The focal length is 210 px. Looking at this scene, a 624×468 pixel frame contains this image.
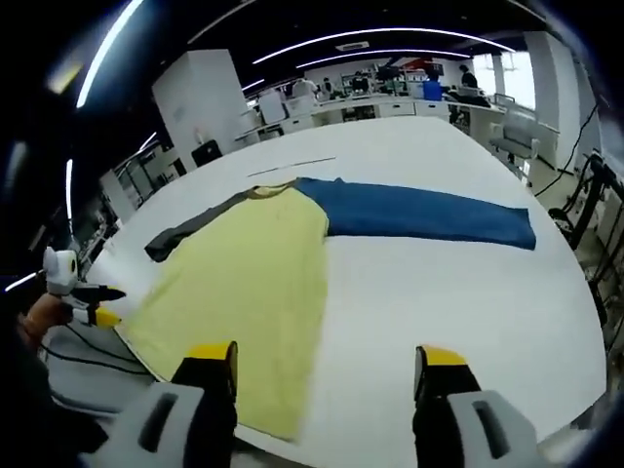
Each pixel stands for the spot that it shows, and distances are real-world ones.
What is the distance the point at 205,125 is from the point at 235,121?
1.485ft

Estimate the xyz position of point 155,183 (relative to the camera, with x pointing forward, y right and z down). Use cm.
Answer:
(432.9, -490.2, -196.8)

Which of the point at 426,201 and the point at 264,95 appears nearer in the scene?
the point at 426,201

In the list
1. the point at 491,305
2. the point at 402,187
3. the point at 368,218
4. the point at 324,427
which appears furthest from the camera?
the point at 402,187

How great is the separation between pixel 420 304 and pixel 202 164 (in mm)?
3088

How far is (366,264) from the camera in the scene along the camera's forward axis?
22.7 centimetres

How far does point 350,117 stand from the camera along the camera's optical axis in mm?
4136

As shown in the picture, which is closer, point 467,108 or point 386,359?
point 386,359

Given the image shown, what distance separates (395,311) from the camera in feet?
0.58

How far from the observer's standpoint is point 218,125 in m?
2.21

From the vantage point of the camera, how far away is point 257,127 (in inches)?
89.87

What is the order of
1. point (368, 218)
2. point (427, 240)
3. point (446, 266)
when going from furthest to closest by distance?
point (368, 218)
point (427, 240)
point (446, 266)

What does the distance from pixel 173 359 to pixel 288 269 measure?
19.7cm

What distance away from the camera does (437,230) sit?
0.23 meters

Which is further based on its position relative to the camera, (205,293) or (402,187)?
(402,187)

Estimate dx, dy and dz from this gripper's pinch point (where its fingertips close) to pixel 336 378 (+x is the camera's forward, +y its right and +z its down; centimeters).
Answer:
(1.8, 0.0, 5.0)

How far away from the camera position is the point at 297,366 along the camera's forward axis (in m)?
0.16

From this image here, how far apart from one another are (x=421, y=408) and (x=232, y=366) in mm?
87

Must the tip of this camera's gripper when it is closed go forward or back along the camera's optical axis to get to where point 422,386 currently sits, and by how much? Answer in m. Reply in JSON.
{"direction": "back", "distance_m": 0.060}

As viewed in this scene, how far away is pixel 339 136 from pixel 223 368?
0.79 m

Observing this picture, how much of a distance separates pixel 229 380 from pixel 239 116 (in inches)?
117.17

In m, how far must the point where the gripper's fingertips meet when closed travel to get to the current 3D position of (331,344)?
0.05

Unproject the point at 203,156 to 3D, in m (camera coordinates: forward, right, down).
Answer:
(2.276, -1.643, -1.300)

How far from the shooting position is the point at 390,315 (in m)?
0.17

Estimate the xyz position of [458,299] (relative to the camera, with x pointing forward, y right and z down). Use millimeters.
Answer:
(163, 131, 47)

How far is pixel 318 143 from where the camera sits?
0.68 m

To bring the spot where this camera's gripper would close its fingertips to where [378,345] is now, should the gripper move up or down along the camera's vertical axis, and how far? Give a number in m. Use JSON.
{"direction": "down", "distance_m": 0.025}
